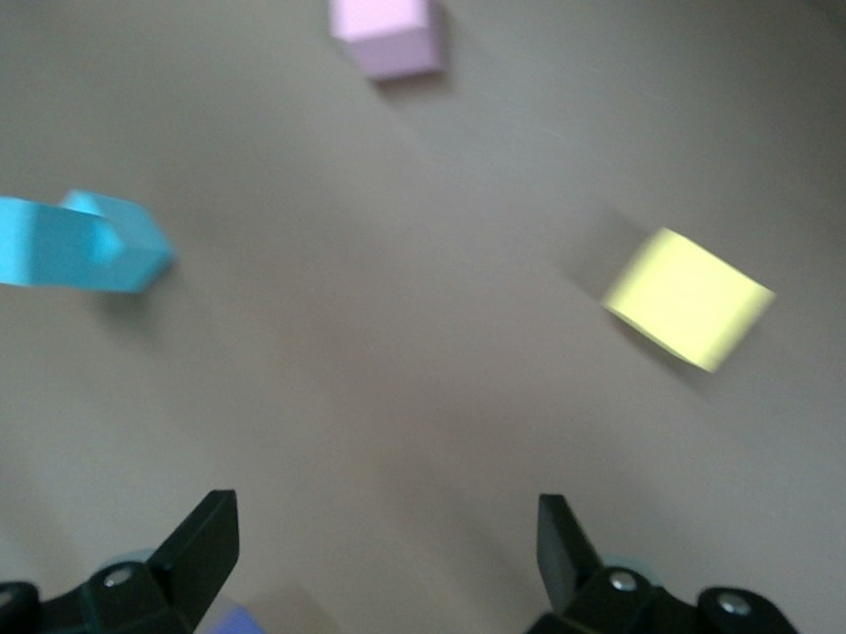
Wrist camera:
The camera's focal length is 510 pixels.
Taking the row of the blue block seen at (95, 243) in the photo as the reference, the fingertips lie below it.
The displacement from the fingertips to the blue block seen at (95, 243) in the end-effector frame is 26 centimetres left, 9 centimetres up and 27 centimetres forward.
